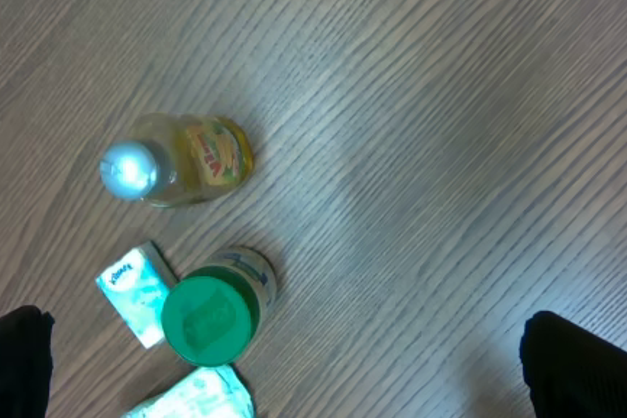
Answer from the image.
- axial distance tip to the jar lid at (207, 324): 176 mm
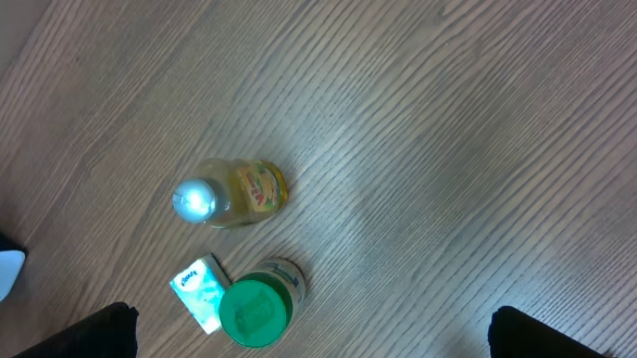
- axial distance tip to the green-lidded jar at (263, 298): 180 mm
